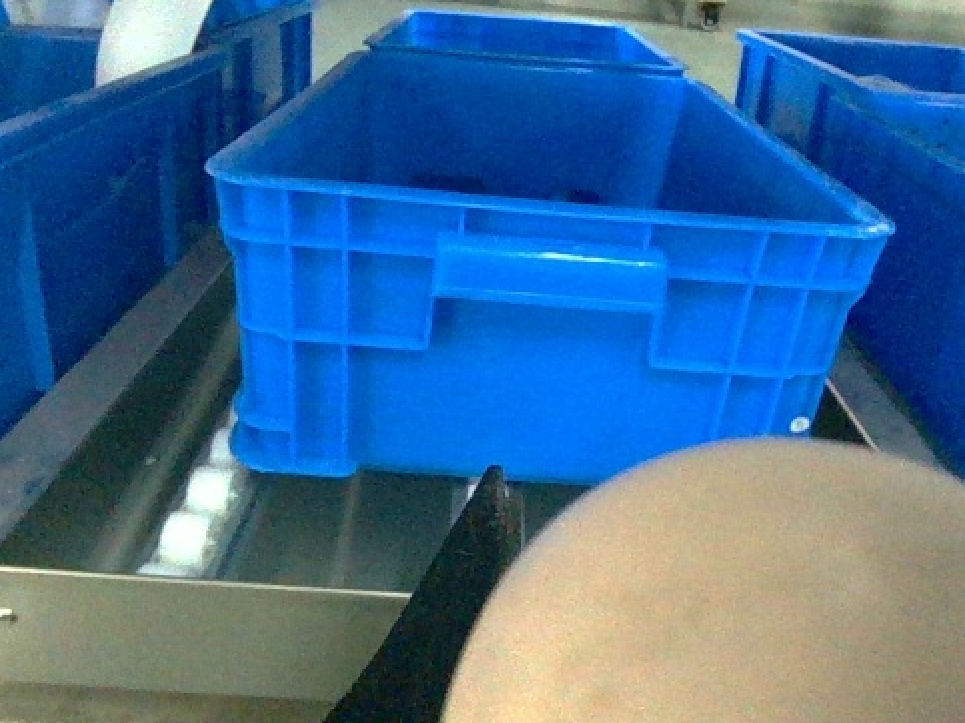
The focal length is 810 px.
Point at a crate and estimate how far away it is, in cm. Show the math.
Location: (560, 274)
Edges: (235, 258), (866, 281)
Size in pixels = sqrt((866 - 235)**2 + (281 - 258)**2) = 631 px
Real size ~ 29.0 cm
Distance = focal length * real size / size in pixels = 810 * 29.0 / 631 = 37.2 cm
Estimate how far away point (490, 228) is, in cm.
35.7
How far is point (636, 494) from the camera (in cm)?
8.6
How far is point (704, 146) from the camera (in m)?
0.659
